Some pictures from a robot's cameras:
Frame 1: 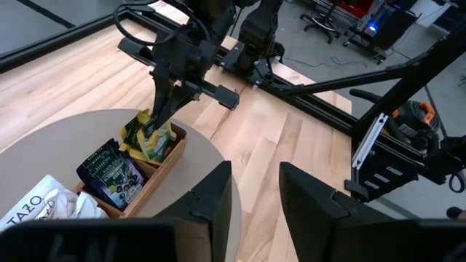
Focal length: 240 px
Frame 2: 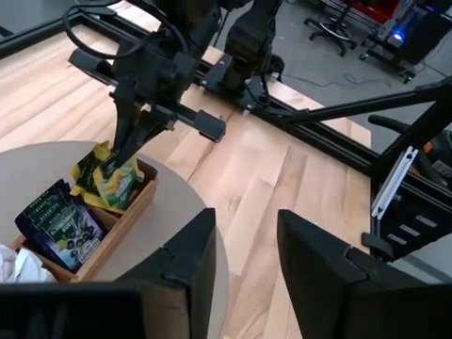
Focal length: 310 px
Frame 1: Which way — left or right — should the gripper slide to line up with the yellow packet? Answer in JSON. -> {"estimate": "left"}
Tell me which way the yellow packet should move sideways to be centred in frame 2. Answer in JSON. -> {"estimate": "right"}
